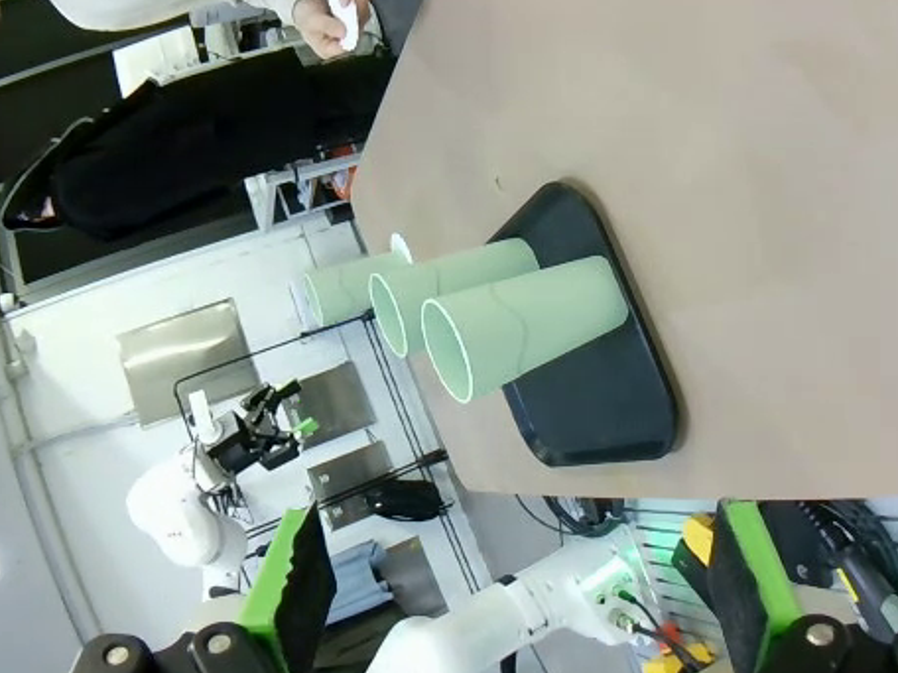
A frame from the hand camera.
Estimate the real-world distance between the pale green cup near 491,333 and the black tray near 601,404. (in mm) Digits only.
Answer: 208
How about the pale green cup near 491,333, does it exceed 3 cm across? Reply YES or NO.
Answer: YES
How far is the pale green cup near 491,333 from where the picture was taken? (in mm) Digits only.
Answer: 531
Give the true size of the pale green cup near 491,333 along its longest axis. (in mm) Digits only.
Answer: 167
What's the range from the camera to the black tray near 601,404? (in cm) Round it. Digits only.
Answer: 70
